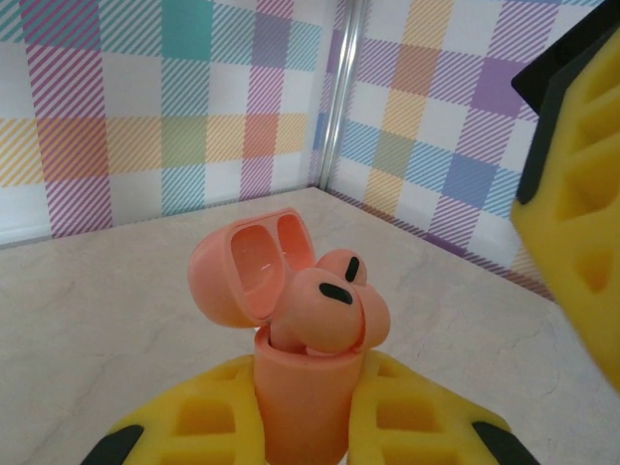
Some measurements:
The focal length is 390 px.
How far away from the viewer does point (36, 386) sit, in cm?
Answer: around 33.6 centimeters
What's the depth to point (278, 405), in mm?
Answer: around 68 millimeters
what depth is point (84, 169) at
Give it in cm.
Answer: around 56.3 centimeters
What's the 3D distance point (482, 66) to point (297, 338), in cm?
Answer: around 78.3 centimeters
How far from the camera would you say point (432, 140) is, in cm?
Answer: around 80.0 centimeters
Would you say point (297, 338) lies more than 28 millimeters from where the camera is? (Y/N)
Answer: Y
